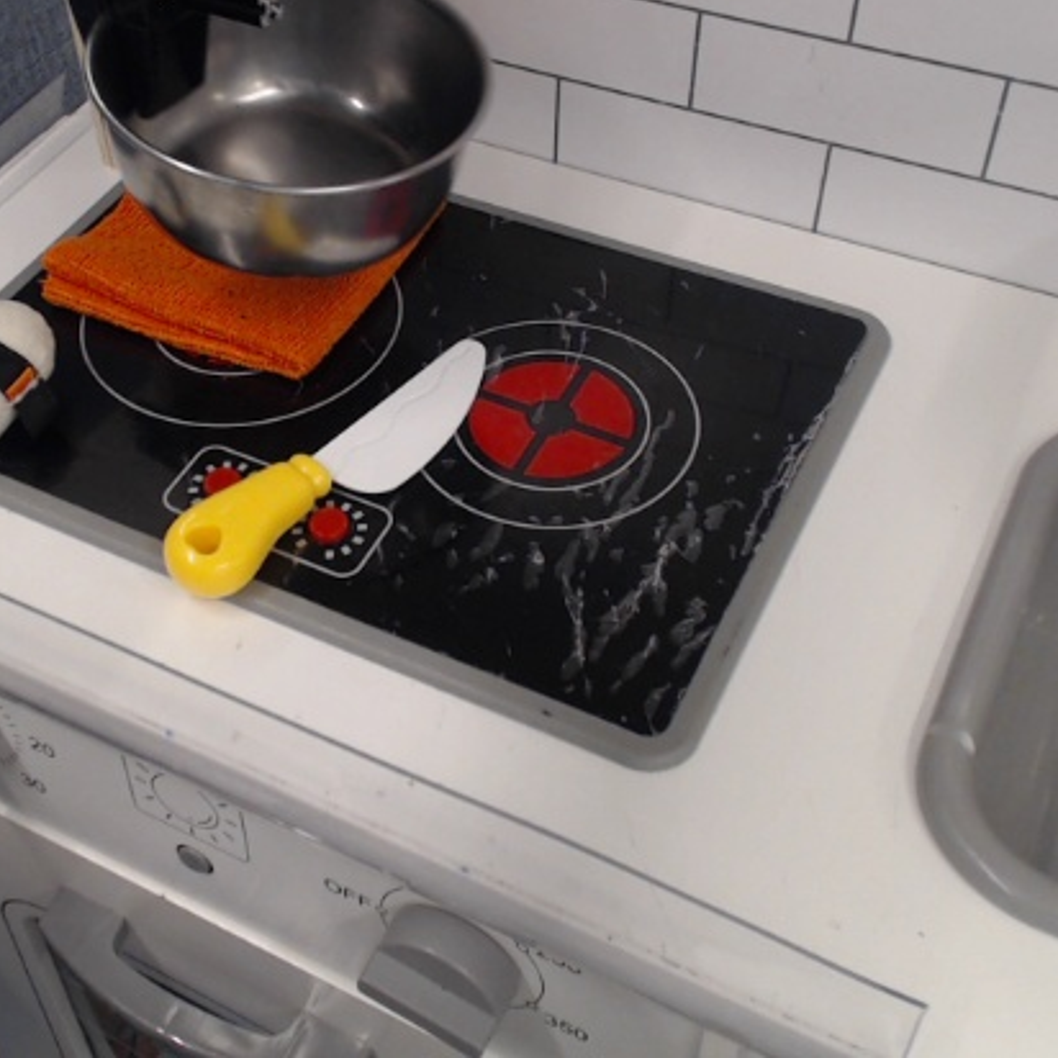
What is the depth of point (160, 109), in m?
0.49
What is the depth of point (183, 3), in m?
0.46
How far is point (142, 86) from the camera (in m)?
0.48
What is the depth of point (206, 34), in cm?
48.7
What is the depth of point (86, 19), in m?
0.48
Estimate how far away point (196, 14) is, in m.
0.48
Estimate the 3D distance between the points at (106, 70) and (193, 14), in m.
0.04
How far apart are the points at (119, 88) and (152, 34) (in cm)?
3.5
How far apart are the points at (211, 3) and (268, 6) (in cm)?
1.7
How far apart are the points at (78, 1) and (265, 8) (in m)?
0.06
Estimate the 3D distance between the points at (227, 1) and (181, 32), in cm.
3.7
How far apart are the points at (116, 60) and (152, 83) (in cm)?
1.9
